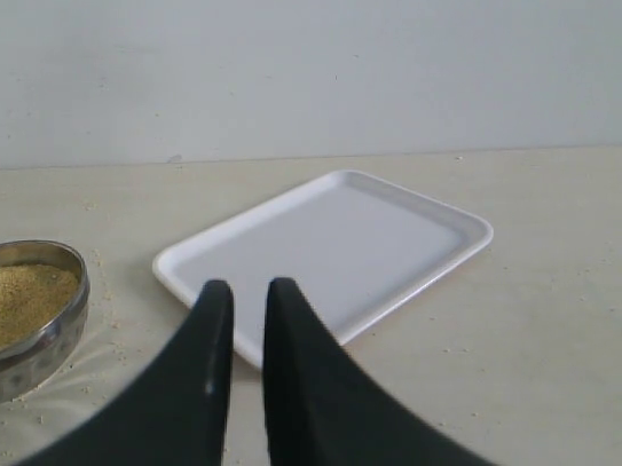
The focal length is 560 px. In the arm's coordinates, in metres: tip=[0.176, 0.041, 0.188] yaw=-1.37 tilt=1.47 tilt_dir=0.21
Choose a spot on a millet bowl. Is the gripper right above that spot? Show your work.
Millet bowl: at (28, 357)
Spot straight below the gripper: below the picture
Offset right in the picture ≈ -0.159 m
Offset up in the picture ≈ 0.173 m
Picture right, in the arm's axes = (cos(yaw), sin(yaw)) = (cos(-1.37), sin(-1.37)) = (0.199, -0.980)
Picture up, in the arm's axes = (-sin(yaw), cos(yaw)) = (0.980, 0.199)
Move = offset right × picture right + offset up × picture up = -0.159 × (0.199, -0.980) + 0.173 × (0.980, 0.199) = (0.138, 0.190) m
Target = tip + move = (0.176, 0.041) + (0.138, 0.190) = (0.314, 0.231) m
Length of the move = √(0.138² + 0.190²) = 0.235 m
Lined up (within 0.02 m)? 0.235 ≥ 0.02, so no
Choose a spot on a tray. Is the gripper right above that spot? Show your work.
Tray: at (347, 239)
Spot straight below the gripper: below the picture
Offset right in the picture ≈ 0.066 m
Offset up in the picture ≈ 0.343 m
Picture right, in the arm's axes = (cos(yaw), sin(yaw)) = (cos(-1.37), sin(-1.37)) = (0.199, -0.980)
Picture up, in the arm's axes = (-sin(yaw), cos(yaw)) = (0.980, 0.199)
Move = offset right × picture right + offset up × picture up = 0.066 × (0.199, -0.980) + 0.343 × (0.980, 0.199) = (0.349, 0.004) m
Target = tip + move = (0.176, 0.041) + (0.349, 0.004) = (0.525, 0.045) m
Length of the move = √(0.349² + 0.004²) = 0.349 m
Lined up (within 0.02 m)? 0.349 ≥ 0.02, so no
